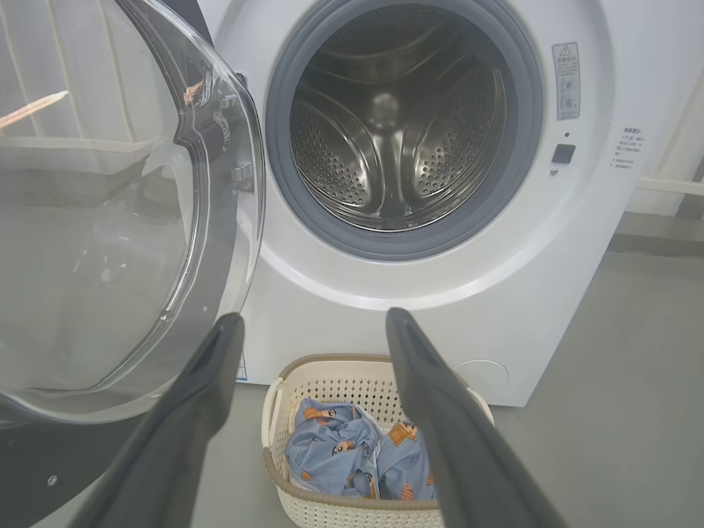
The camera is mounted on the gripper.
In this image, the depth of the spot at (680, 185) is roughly 136.6 cm.
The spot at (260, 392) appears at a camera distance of 64.9 cm.
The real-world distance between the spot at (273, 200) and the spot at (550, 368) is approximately 66.0 cm.
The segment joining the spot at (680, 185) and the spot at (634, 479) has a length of 126.0 cm.
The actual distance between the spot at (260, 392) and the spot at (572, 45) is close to 66.5 cm.
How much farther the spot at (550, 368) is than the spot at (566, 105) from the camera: 35.4 cm.
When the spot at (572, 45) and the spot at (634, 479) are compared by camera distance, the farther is the spot at (634, 479).
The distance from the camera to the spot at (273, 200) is 47.0 cm.
